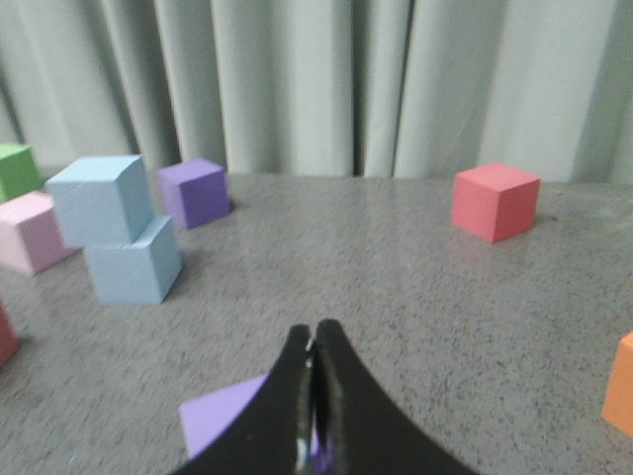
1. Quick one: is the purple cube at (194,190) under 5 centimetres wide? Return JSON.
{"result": false}
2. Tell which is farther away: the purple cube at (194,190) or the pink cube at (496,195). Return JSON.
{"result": "purple cube"}
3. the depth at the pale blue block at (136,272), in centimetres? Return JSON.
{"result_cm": 44.1}
